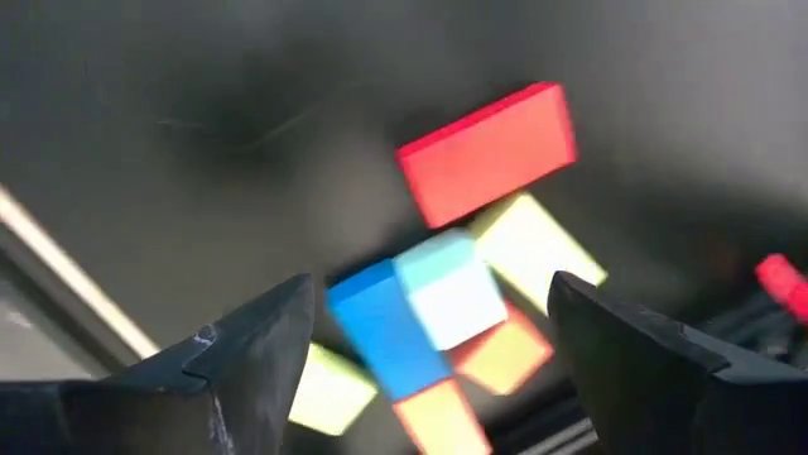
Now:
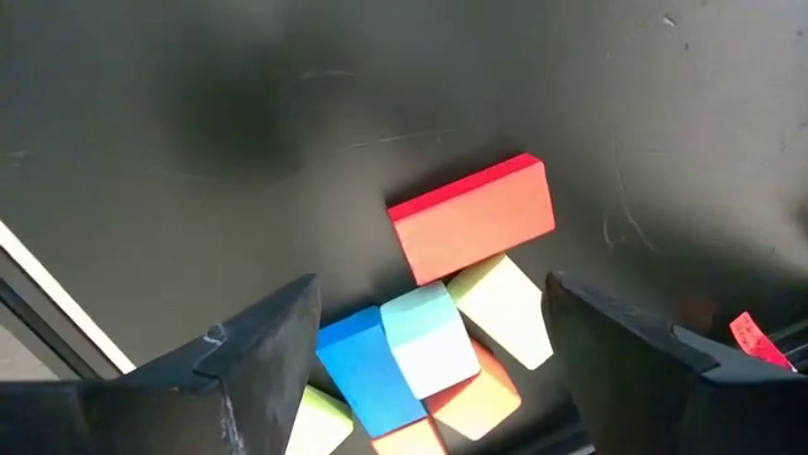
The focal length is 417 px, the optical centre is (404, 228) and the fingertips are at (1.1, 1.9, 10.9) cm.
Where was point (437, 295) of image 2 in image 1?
[453, 241]
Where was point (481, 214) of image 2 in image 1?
[497, 146]
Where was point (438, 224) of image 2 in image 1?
[451, 158]
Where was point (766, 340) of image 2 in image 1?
[800, 283]
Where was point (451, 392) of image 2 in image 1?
[475, 343]
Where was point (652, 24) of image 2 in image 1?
out of view
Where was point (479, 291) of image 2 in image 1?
[497, 231]
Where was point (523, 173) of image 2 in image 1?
[542, 98]
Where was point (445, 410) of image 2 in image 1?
[470, 363]
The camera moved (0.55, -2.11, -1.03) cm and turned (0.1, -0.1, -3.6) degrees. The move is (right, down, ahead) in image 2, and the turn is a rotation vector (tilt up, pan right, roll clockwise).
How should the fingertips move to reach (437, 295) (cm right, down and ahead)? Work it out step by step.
Match in image 1: (453, 241)
Lens distortion: small
Corrected for the turn = (453, 241) rotated by (-0.1, 0.1, 3.6) degrees = (453, 245)
Disparity in y = 245 - 295 = -50 px
Pixels from centre = 245 - 228 = 17 px
Depth = (focal length * move down - pixels from centre * move ahead) / disparity = (417 * (-2.11) - 17 * (-1.03)) / (-50) = (-879.87 - (-17.51)) / (-50) = -862.36 / (-50) = 17.2 cm
Right of the camera = (x - centre x) * depth / focal length = (437 - 404) * 17.2 / 417 = 1.4 cm
Down from the camera = (y - centre y) * depth / focal length = (295 - 228) * 17.2 / 417 = 2.8 cm
Offset = (right, down, depth) - fingertips = (1.4, 2.8, 17.2) - (1.1, 1.9, 10.9) = (0.3, 0.9, 6.3) cm
Between the fingers? no
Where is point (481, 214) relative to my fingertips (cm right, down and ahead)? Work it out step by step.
Match in image 1: (497, 146)
Lens distortion: small
Corrected for the turn = (497, 146) rotated by (-0.1, 0.1, 3.6) degrees = (503, 153)
Disparity in y = 153 - 214 = -61 px
Pixels from centre = 153 - 228 = -75 px
Depth = (focal length * move down - pixels from centre * move ahead) / disparity = (417 * (-2.11) - (-75) * (-1.03)) / (-61) = (-879.87 - 77.25) / (-61) = -957.12 / (-61) = 15.7 cm
Right of the camera = (x - centre x) * depth / focal length = (481 - 404) * 15.7 / 417 = 2.9 cm
Down from the camera = (y - centre y) * depth / focal length = (214 - 228) * 15.7 / 417 = -0.5 cm
Offset = (right, down, depth) - fingertips = (2.9, -0.5, 15.7) - (1.1, 1.9, 10.9) = (1.8, -2.4, 4.8) cm
Between the fingers? no
